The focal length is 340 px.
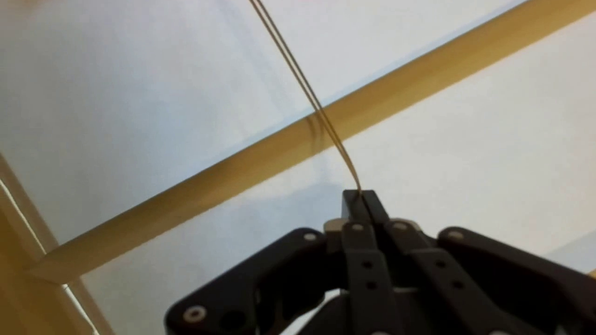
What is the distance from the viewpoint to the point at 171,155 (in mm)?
192

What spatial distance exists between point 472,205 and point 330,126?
0.336ft

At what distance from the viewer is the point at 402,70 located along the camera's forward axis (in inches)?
7.66

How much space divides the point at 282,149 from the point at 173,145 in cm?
6.1

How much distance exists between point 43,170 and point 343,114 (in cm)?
17.0

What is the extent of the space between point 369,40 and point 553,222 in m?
0.17

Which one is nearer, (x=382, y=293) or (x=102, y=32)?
(x=382, y=293)

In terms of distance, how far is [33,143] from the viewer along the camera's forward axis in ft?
0.61

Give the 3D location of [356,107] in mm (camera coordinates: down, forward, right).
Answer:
(-36, 197, 32)

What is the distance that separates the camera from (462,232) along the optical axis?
4.72 inches

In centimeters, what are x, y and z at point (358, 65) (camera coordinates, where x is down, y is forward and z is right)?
(-5.9, 19.3, 3.3)

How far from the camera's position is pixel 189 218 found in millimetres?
203

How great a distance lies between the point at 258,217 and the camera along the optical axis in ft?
0.67

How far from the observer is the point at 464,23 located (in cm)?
19.2

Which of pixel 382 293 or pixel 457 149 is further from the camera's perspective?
pixel 457 149

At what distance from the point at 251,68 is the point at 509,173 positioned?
167 millimetres

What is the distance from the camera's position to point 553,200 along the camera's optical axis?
21.6cm

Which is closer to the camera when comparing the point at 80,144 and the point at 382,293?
the point at 382,293

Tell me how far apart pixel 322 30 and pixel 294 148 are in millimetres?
67

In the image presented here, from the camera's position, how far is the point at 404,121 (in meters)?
0.20

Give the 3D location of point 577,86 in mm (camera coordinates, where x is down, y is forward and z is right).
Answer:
(-49, 202, 164)
